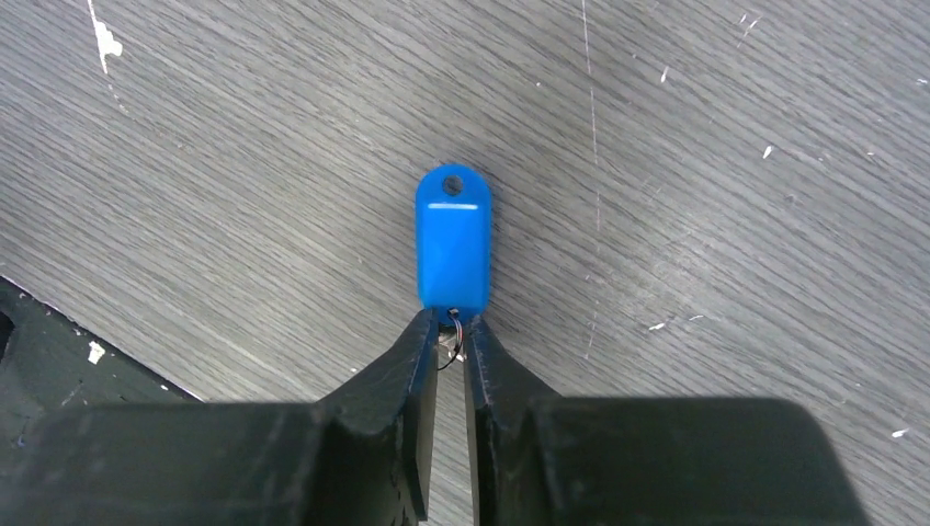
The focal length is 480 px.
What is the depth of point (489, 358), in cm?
10.3
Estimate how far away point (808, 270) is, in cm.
13.1
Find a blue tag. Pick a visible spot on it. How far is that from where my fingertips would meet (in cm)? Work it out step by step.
Where the fingertips would meet: pixel (449, 326), depth ~ 14.9 cm
Blue tag: pixel (453, 192), depth ~ 13.3 cm
Forward = object depth - fingertip depth = 13.3 - 14.9 = -1.6 cm
Right of the fingertips ~ 0.1 cm
Down from the fingertips ~ -3.9 cm
Straight-line distance = sqrt(forward**2 + right**2 + down**2) = sqrt((-1.6)**2 + 0.1**2 + (-3.9)**2) = 4.2 cm
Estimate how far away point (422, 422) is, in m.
0.093
